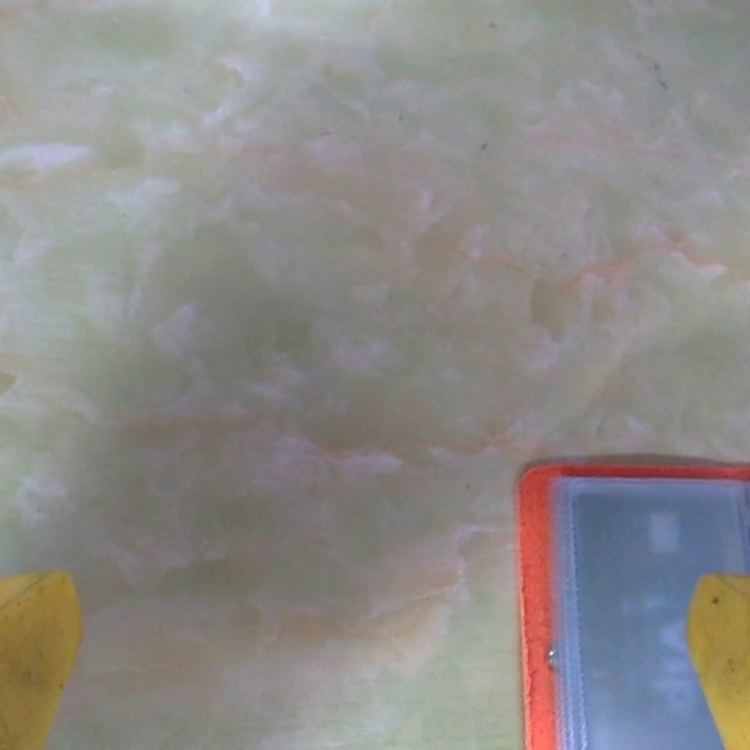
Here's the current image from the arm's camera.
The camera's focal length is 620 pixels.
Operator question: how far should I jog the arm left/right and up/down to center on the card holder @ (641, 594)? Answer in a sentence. Move 7.1 cm to the right and 6.1 cm down to align with the card holder @ (641, 594).
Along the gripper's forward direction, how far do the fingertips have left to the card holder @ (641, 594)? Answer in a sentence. It's 4.9 cm.
